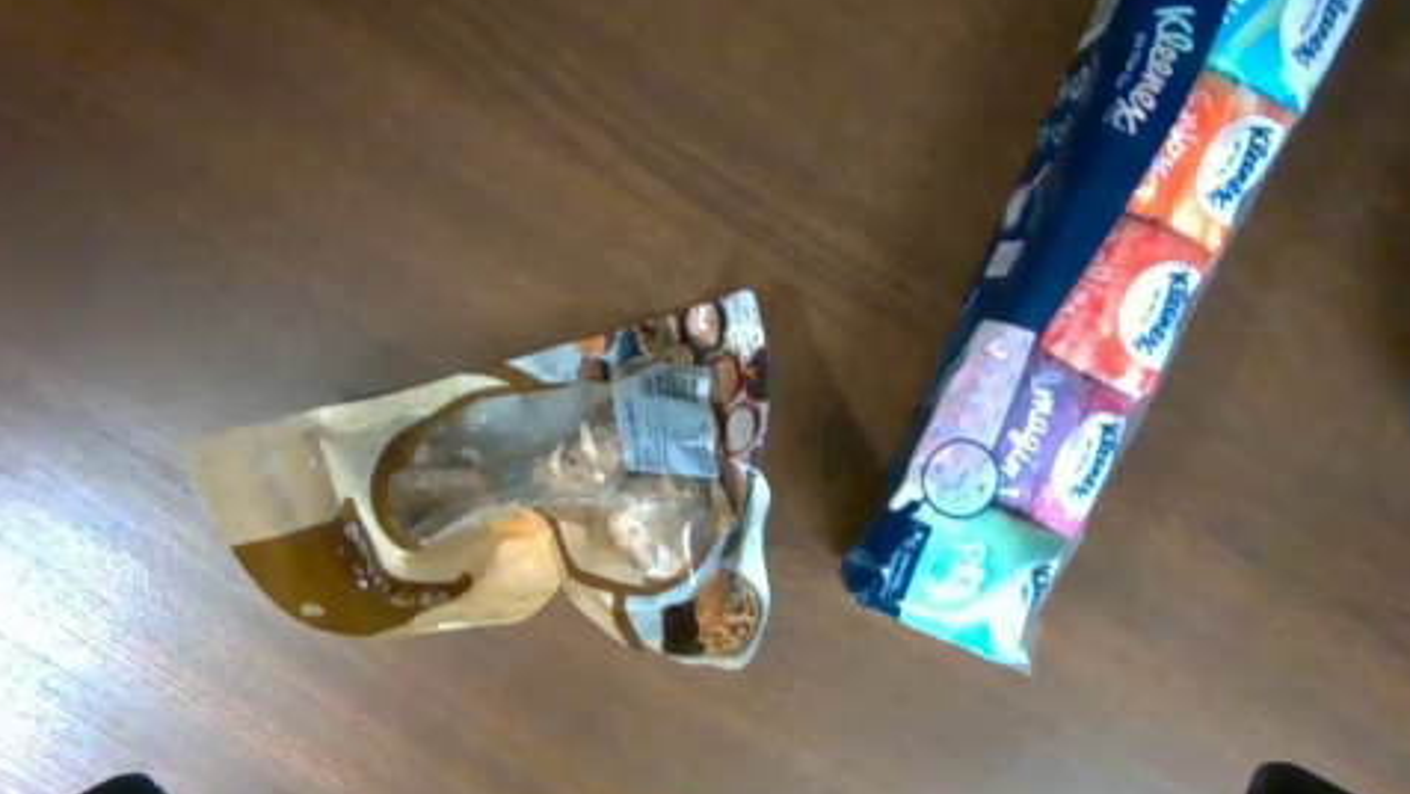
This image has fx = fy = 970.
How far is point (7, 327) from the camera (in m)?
0.387
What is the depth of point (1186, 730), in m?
0.405
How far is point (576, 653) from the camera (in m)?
0.403
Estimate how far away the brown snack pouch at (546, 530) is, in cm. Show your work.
Real span ≈ 17.6 cm
Endpoints: (280, 603), (760, 473)
Span in the image = √((760 - 280)² + (603 - 473)²) = 497 px
Distance from the camera = focal length · real span / span in the image = 970 · 17.6 / 497 = 34.4 cm
